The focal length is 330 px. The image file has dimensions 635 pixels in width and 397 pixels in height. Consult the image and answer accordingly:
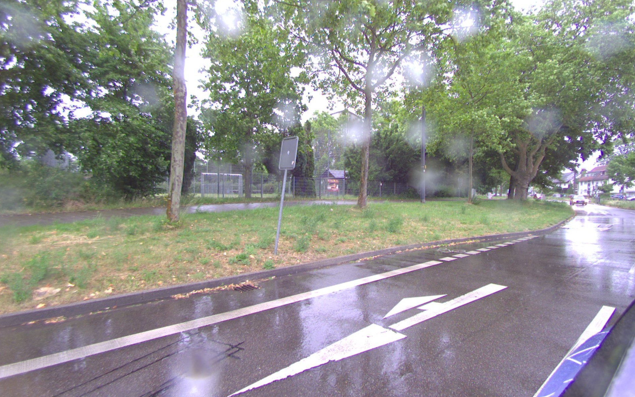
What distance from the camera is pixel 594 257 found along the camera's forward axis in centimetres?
819

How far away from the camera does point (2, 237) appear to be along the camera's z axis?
246 inches

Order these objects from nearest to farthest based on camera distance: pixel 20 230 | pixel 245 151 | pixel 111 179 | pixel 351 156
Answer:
1. pixel 20 230
2. pixel 111 179
3. pixel 245 151
4. pixel 351 156

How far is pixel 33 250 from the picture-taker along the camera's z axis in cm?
568

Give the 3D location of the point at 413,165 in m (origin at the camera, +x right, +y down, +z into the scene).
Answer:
(9.12, -3.05, 31.38)

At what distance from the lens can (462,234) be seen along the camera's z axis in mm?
11379

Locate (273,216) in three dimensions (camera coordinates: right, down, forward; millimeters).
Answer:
(-1481, 593, 11186)

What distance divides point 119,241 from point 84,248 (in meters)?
0.70

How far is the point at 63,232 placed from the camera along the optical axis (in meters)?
6.89

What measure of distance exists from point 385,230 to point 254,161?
13255 millimetres

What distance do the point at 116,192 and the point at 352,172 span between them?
19280 mm

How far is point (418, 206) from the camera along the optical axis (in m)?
17.5

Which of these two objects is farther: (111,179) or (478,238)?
(111,179)

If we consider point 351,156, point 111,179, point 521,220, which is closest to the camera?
point 111,179

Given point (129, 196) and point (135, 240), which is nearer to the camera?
point (135, 240)

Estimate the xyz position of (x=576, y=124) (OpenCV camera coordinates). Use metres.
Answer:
(23.67, -6.45, 30.44)

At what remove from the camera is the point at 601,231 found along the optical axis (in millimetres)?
13389

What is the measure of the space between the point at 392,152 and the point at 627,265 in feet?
78.6

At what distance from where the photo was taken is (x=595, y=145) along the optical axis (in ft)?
108

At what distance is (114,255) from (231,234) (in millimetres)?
2787

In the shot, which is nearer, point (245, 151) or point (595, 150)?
point (245, 151)

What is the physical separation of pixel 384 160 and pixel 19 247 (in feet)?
86.6

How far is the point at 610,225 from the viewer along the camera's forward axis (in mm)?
16085
